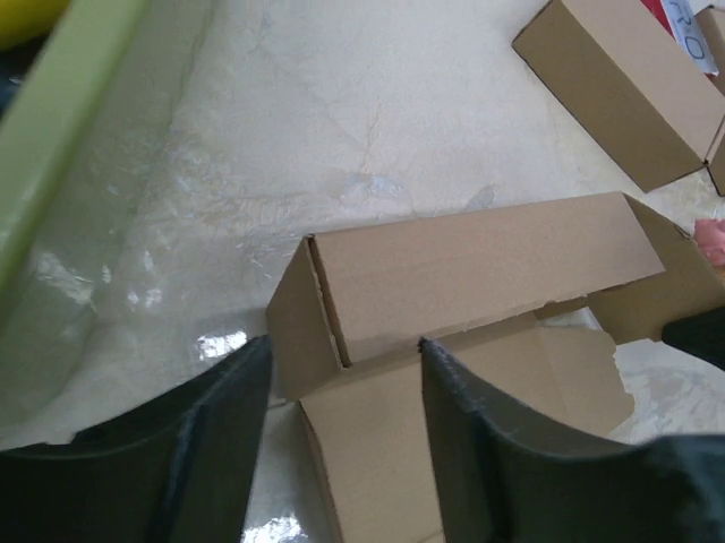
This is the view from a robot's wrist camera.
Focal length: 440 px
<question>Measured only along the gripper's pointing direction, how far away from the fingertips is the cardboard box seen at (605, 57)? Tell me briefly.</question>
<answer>0.268 m along the approach axis.</answer>
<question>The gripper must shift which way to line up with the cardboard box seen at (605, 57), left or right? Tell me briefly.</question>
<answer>The cardboard box seen at (605, 57)? right.</answer>
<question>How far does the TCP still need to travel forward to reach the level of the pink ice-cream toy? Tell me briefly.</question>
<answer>Around 0.193 m to go.</answer>
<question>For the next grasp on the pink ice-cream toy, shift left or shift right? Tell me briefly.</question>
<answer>Right.</answer>
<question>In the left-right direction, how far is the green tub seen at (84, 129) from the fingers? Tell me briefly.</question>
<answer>Just about 0.035 m left.</answer>
